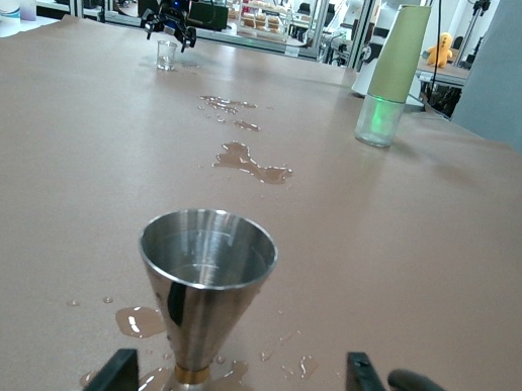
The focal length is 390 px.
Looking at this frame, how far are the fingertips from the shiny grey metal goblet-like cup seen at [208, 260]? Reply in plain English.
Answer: Something like 51 millimetres.
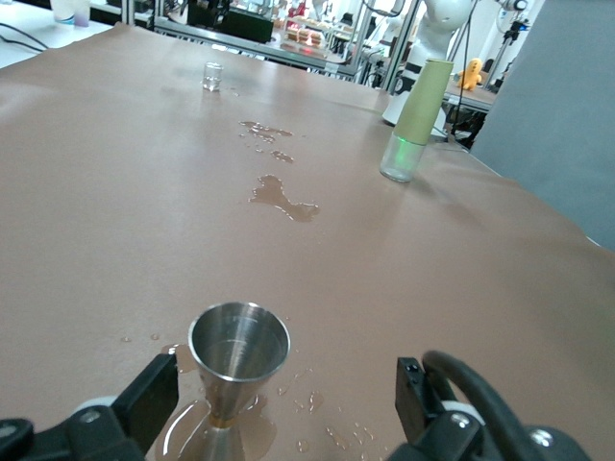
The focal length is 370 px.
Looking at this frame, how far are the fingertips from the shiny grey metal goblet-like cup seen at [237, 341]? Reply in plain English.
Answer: Something like 42 millimetres.
